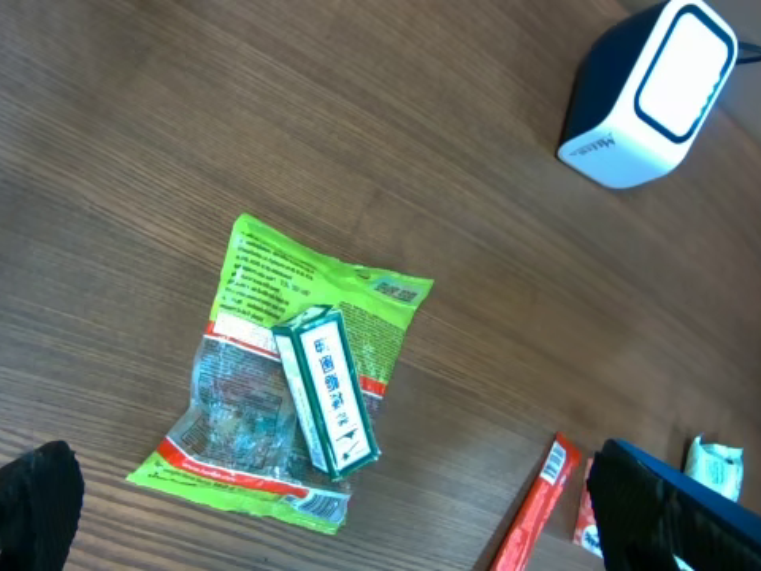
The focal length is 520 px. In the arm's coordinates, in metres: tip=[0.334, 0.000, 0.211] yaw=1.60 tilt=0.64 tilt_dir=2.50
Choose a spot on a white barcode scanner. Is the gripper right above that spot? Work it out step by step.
White barcode scanner: at (657, 68)
Where the gripper would land: (175, 354)
Gap right in the image: about 0.324 m
Gap up in the image: about 0.202 m
Image right, in the arm's axes = (cos(yaw), sin(yaw)) = (cos(1.60), sin(1.60)) = (-0.029, 1.000)
Image up, in the arm's axes = (-sin(yaw), cos(yaw)) = (-1.000, -0.029)
Move = gap right * image right + gap up * image up = 0.324 * (-0.029, 1.000) + 0.202 * (-1.000, -0.029) = (-0.211, 0.318) m
New position = tip + move = (0.334, 0.000) + (-0.211, 0.318) = (0.123, 0.318) m
Distance to move = sqrt((-0.211)^2 + 0.318^2) = 0.382 m
Lined up (within 0.02 m)? 0.382 >= 0.02, so no
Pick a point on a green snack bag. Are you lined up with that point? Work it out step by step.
Green snack bag: at (230, 462)
Where the gripper would land: (175, 354)
Gap right in the image: about 0.026 m
Gap up in the image: about -0.057 m
Image right, in the arm's axes = (cos(yaw), sin(yaw)) = (cos(1.60), sin(1.60)) = (-0.029, 1.000)
Image up, in the arm's axes = (-sin(yaw), cos(yaw)) = (-1.000, -0.029)
Move = gap right * image right + gap up * image up = 0.026 * (-0.029, 1.000) + (-0.057) * (-1.000, -0.029) = (0.056, 0.028) m
New position = tip + move = (0.334, 0.000) + (0.056, 0.028) = (0.390, 0.028) m
Distance to move = sqrt(0.056^2 + 0.028^2) = 0.063 m
Lined up (within 0.02 m)? 0.063 >= 0.02, so no
